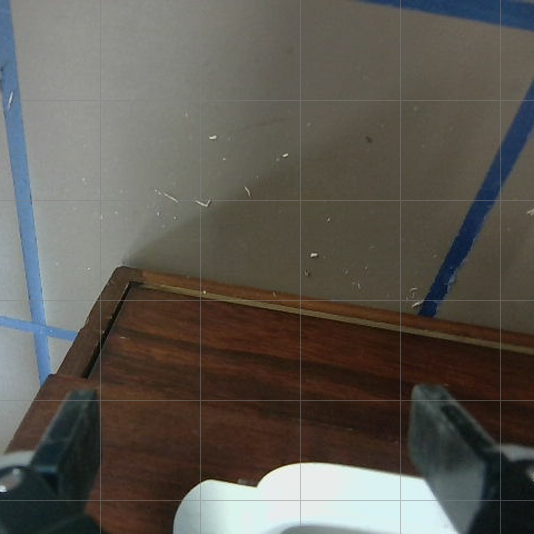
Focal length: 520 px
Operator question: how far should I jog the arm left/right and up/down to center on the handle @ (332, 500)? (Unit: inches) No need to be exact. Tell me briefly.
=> Adjust 1 inch right and 2 inches down.
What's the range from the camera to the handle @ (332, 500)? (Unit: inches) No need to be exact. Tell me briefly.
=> 7 inches.
